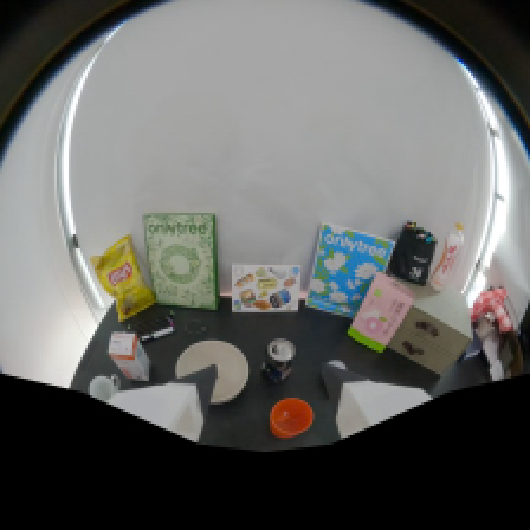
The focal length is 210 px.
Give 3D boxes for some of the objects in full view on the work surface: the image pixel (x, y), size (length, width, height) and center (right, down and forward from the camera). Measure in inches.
1. white orange box: [126, 351], [3.0, 2.2, 5.0], [-11.4, 8.4, 13.9] in
2. orange bowl: [289, 415], [3.0, 3.0, 3.4], [1.8, 11.6, 11.8] in
3. black soda can: [278, 363], [2.2, 2.0, 4.5], [1.0, 8.5, 15.9] in
4. beige round plate: [233, 367], [5.9, 4.8, 2.3], [-4.5, 9.3, 16.0] in

